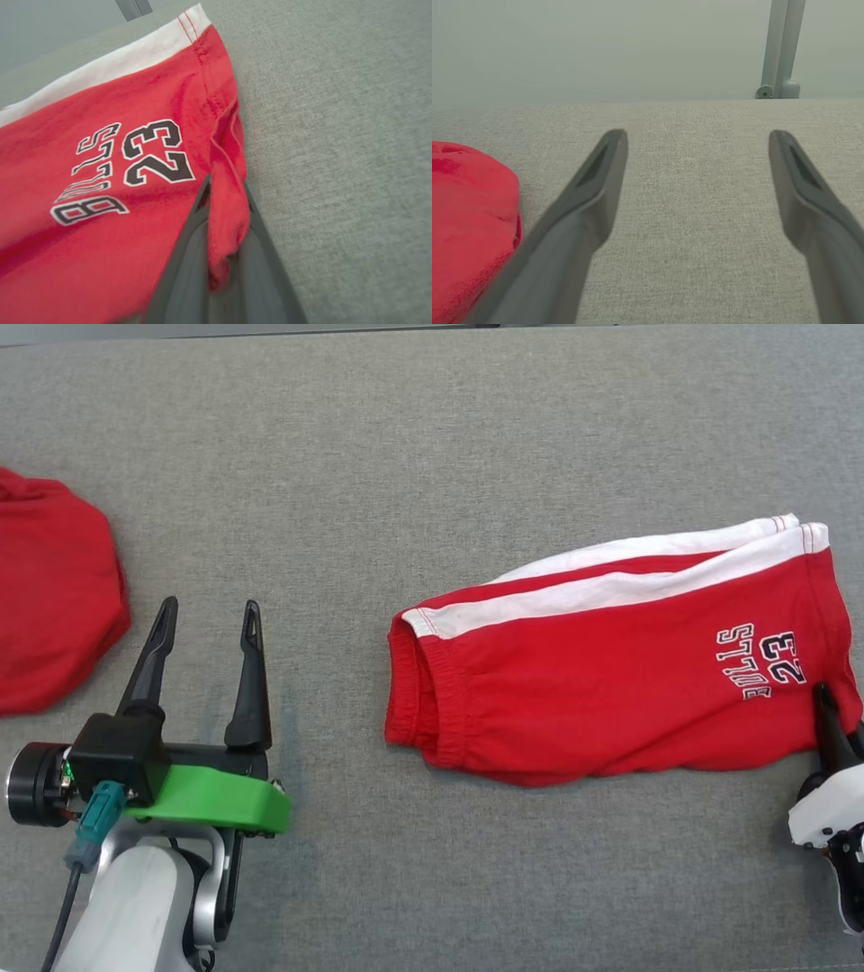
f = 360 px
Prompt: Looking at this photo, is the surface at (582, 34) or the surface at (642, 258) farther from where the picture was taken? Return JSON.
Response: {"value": "surface at (582, 34)"}

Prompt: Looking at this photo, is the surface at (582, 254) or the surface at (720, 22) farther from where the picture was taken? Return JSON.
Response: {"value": "surface at (720, 22)"}

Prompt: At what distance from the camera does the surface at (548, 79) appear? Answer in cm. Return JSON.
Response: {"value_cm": 69.1}

